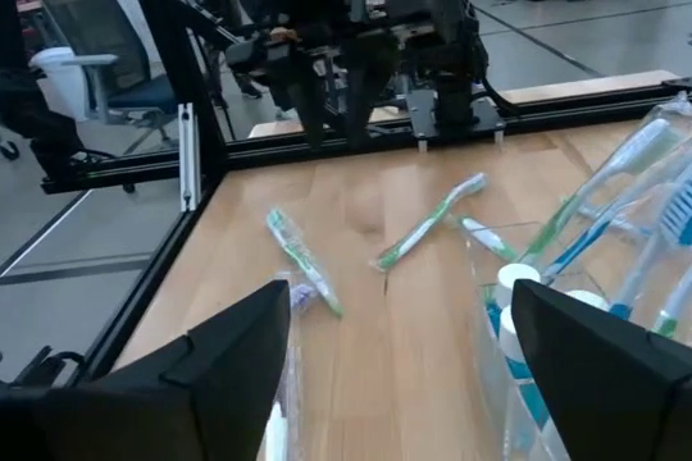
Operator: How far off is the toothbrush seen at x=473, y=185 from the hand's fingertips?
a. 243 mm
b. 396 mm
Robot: b. 396 mm
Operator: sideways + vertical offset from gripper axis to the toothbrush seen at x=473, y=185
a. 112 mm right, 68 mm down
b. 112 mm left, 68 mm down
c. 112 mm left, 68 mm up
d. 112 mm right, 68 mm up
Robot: a. 112 mm right, 68 mm down
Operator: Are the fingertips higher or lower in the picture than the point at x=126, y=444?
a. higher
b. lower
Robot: a. higher
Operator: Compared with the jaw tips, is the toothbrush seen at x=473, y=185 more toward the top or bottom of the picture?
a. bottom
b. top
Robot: b. top
